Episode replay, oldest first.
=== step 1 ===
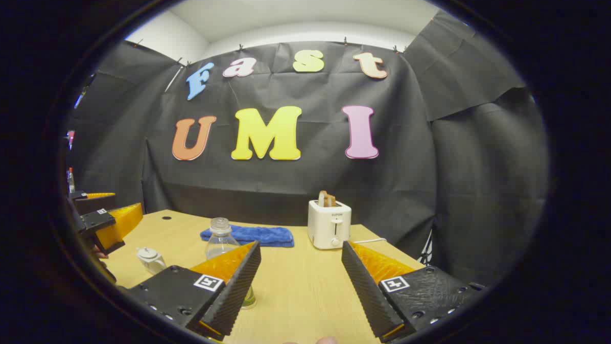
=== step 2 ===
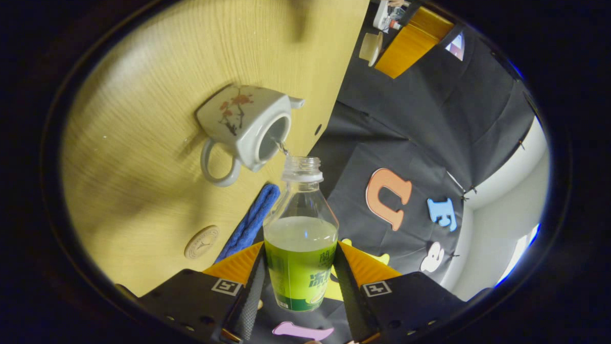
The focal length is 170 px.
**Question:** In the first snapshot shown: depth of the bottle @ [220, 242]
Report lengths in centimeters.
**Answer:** About 17.7 centimeters.

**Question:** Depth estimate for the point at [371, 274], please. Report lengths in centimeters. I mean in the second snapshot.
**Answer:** Roughly 7.6 centimeters.

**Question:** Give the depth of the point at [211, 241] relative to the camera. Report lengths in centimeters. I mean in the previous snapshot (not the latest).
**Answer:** Close to 17.8 centimeters.

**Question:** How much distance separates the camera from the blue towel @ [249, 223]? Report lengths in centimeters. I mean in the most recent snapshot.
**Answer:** I'd say 34.6 centimeters.

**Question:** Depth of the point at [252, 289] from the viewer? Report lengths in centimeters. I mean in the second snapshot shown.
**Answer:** Looks like 6.5 centimeters.

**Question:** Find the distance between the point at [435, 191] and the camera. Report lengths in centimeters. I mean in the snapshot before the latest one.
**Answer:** Estimated at 64.9 centimeters.

